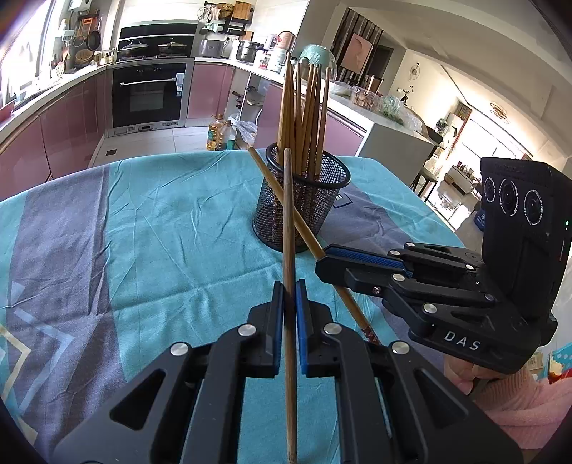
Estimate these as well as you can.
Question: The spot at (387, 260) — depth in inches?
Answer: 5.0 in.

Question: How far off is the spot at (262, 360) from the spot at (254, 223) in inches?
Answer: 8.0 in.

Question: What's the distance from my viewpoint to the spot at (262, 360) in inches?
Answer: 2.7 in.

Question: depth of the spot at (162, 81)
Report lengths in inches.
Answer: 58.6 in.

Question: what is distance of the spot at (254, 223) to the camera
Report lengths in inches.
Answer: 10.2 in.

